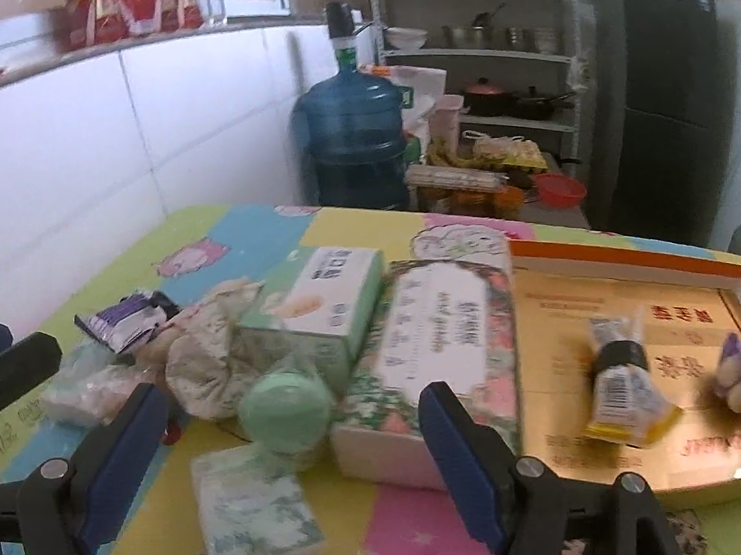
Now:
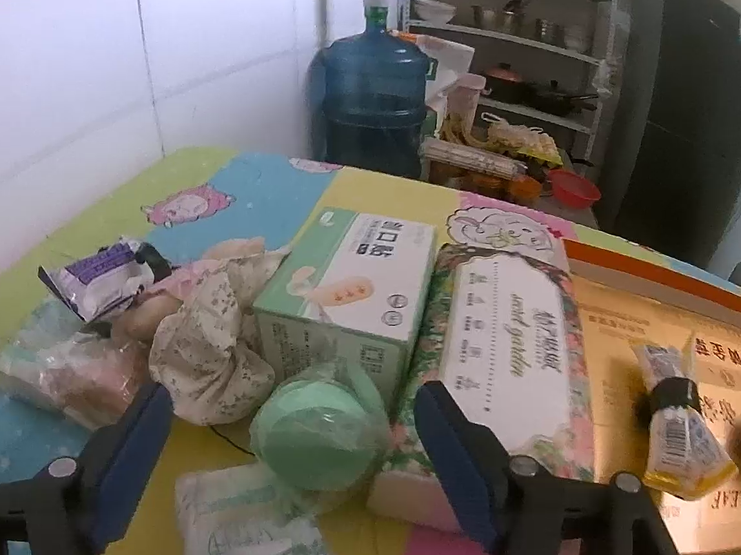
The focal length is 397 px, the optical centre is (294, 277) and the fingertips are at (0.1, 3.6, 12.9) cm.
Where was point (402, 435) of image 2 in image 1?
[346, 401]
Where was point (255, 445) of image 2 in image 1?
[244, 424]
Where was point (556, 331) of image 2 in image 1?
[478, 315]
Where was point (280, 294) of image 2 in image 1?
[256, 314]
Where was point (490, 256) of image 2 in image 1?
[426, 265]
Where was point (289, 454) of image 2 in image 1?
[263, 425]
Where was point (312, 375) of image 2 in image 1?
[277, 367]
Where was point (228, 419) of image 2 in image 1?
[229, 413]
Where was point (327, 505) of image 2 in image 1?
[302, 464]
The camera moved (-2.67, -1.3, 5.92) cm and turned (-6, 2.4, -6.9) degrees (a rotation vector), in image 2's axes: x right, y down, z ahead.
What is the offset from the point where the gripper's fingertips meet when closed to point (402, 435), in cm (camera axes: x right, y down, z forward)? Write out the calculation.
Same point in image 1: (346, 401)
Lens distortion: too large to triangulate
Depth ≈ 12.8 cm
Right of the camera ≈ 3.8 cm
Down from the camera ≈ 5.5 cm
From the fingertips = (right, down, depth) − fingertips = (3.8, 5.5, 12.8) − (0.1, 3.6, 12.9) = (3.7, 1.9, -0.1) cm
Between the fingers? maybe
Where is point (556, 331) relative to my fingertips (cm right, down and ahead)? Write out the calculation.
Same point in image 1: (478, 315)
Lens distortion: too large to triangulate
Depth ≈ 14.8 cm
Right of the camera ≈ 11.7 cm
Down from the camera ≈ 2.4 cm
From the fingertips = (right, down, depth) − fingertips = (11.7, 2.4, 14.8) − (0.1, 3.6, 12.9) = (11.6, -1.2, 1.9) cm
Between the fingers? no
